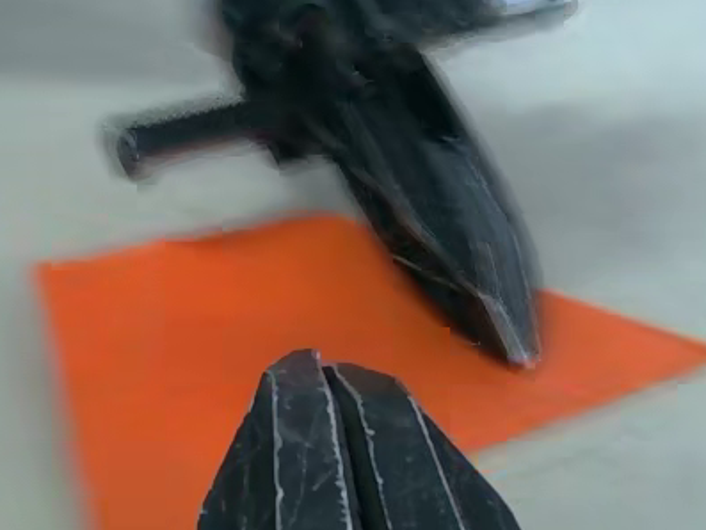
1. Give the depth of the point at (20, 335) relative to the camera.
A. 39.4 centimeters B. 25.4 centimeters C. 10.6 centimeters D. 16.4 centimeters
D.
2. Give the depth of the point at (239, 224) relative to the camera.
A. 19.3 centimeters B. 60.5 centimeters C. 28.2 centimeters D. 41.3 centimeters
A.
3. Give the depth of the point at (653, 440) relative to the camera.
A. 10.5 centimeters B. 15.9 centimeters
B.
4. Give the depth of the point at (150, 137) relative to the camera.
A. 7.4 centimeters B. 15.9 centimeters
B.
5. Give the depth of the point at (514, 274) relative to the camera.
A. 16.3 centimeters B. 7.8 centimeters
A.
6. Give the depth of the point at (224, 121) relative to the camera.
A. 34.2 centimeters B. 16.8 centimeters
B.
